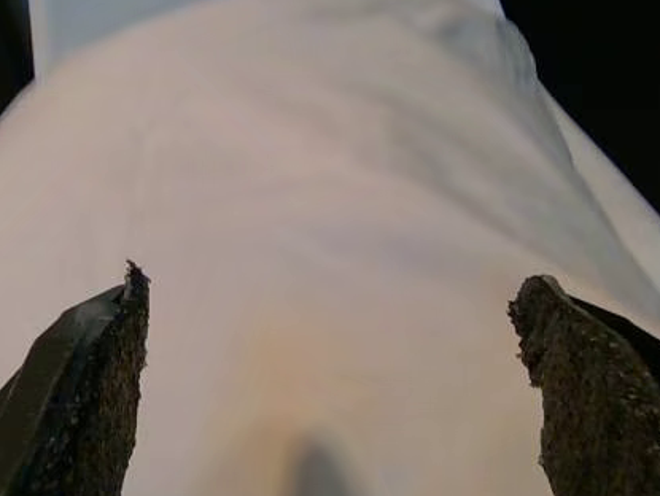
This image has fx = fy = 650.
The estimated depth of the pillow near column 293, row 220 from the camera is 20.4cm.
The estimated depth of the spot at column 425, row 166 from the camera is 21.8cm.
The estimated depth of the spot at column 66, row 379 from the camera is 7.8cm.
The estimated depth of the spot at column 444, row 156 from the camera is 22.7cm.
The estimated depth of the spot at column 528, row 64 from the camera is 42.4cm.
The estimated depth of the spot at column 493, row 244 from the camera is 19.4cm.
